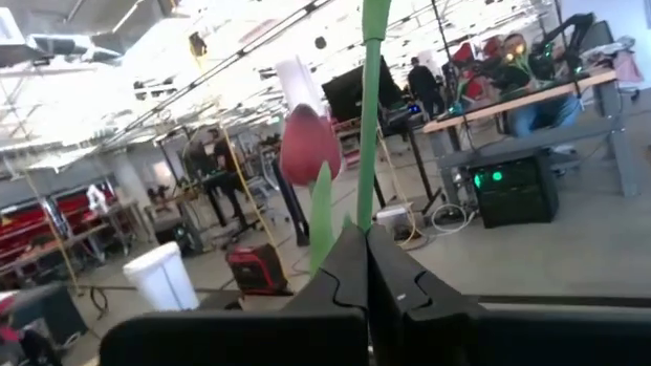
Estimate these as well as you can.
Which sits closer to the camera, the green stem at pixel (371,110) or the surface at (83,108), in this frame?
the green stem at pixel (371,110)
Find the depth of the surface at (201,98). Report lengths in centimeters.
483.0 cm
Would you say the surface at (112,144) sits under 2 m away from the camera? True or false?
false
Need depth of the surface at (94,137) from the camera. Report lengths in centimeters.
482.9 cm
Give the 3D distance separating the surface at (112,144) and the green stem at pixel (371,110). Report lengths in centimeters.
569.2 cm
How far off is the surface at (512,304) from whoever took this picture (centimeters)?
169.4 cm
